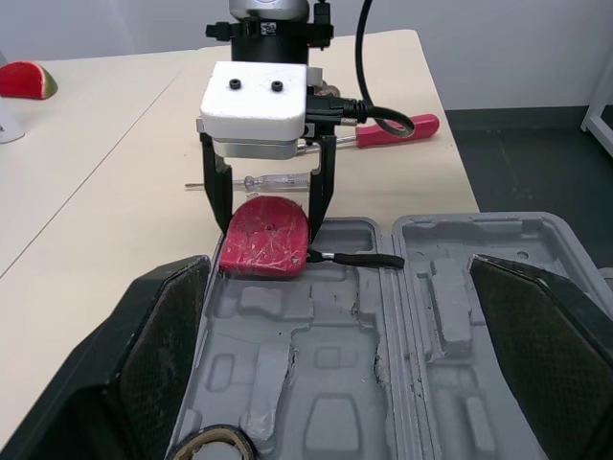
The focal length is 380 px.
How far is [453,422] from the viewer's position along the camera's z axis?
0.603ft

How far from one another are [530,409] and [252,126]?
0.134 metres

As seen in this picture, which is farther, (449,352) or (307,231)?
(307,231)

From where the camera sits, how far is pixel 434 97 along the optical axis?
0.451 m

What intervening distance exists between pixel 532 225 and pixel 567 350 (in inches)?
8.99

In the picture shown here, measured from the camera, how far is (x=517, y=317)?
0.079 meters

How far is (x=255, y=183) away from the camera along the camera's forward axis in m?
0.355

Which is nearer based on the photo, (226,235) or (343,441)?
(343,441)

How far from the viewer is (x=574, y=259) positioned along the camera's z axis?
0.784 feet

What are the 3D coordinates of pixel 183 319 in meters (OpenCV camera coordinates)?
(-0.026, 0.019, 0.079)

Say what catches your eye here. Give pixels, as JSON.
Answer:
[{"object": "thin clear-handled screwdriver", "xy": [278, 179]}]

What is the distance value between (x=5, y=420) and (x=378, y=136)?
0.365m

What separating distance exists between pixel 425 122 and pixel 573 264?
20.0 centimetres

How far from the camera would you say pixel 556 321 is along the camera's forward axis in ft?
0.219

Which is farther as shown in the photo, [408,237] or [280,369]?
[408,237]

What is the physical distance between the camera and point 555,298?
68mm

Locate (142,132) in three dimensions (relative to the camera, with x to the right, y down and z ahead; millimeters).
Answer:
(-212, -125, 474)

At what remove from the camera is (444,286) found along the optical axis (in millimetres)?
235
